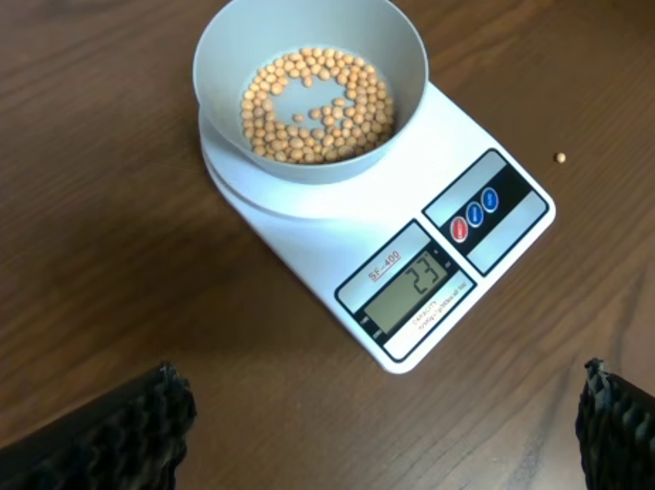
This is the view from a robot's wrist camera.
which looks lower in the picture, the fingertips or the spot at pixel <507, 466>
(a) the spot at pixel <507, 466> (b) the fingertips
a
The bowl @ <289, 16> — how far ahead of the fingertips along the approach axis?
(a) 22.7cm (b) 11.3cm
a
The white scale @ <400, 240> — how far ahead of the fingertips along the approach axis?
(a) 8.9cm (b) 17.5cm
b
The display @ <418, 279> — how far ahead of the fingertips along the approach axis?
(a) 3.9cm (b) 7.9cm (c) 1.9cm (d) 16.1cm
d
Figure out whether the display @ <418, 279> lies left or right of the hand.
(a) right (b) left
a
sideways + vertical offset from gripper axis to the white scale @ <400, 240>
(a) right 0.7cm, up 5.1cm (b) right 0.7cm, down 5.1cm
b
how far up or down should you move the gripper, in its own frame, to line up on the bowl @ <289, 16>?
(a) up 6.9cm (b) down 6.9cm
a
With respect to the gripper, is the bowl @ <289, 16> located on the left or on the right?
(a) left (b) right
a
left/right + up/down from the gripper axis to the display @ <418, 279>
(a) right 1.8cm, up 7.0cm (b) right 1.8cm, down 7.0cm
b
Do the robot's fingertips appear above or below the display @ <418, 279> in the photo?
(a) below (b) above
a
